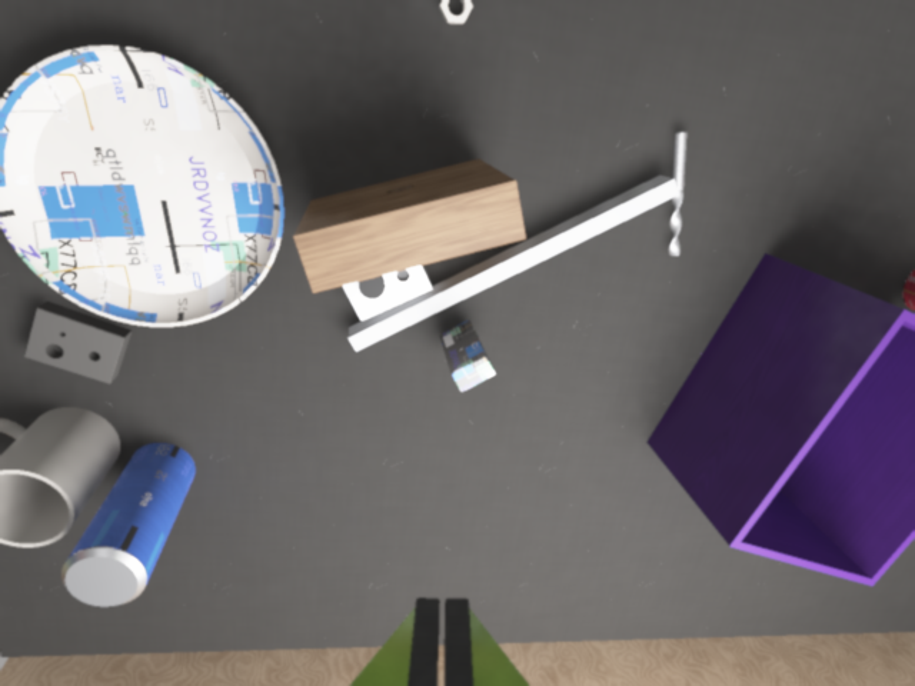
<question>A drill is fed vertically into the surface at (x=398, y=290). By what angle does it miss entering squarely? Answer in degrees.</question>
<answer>0 degrees.</answer>
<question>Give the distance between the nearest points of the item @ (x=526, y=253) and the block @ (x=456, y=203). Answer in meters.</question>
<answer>0.042 m.</answer>
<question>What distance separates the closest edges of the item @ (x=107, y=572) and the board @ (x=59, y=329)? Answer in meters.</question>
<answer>0.066 m.</answer>
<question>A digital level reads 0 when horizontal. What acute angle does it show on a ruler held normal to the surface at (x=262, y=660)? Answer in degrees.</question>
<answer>0 degrees.</answer>
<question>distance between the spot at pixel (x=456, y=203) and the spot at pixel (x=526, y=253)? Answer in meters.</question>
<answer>0.132 m.</answer>
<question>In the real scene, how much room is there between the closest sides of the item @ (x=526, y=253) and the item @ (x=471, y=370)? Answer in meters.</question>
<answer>0.028 m.</answer>
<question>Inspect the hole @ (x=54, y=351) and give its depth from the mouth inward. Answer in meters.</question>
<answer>0.011 m.</answer>
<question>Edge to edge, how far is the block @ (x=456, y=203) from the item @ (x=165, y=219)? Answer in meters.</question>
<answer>0.017 m.</answer>
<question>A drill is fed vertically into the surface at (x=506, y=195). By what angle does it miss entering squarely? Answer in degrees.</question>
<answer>0 degrees.</answer>
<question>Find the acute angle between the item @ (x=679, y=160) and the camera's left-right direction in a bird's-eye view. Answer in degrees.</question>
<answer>84 degrees.</answer>
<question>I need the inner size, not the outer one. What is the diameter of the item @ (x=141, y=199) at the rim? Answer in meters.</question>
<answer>0.185 m.</answer>
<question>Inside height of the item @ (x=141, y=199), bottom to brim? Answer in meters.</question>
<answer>0.018 m.</answer>
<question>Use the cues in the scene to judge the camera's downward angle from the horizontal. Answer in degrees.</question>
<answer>65 degrees.</answer>
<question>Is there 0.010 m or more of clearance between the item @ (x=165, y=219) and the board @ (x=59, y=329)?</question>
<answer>Yes.</answer>
